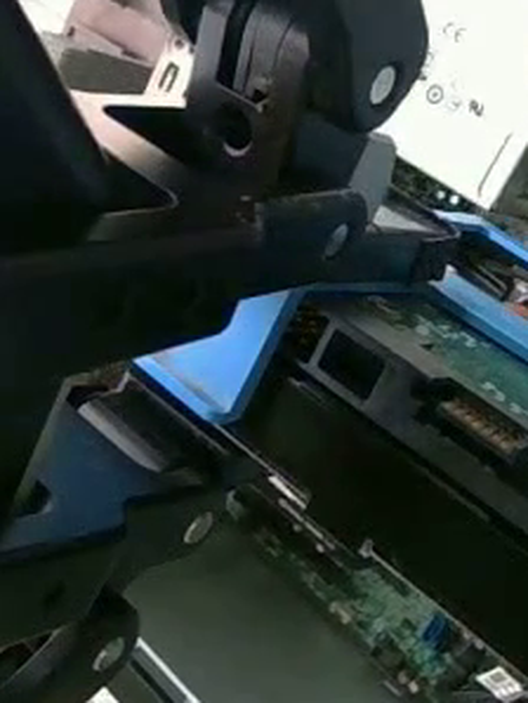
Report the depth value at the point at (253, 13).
4.0 inches

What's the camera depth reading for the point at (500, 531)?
4.8 inches

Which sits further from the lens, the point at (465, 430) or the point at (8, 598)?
the point at (465, 430)

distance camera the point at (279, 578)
21.2 inches

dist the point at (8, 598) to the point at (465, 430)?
2.5 inches

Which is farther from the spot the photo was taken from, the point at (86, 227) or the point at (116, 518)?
the point at (116, 518)

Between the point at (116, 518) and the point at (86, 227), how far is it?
1.6 inches

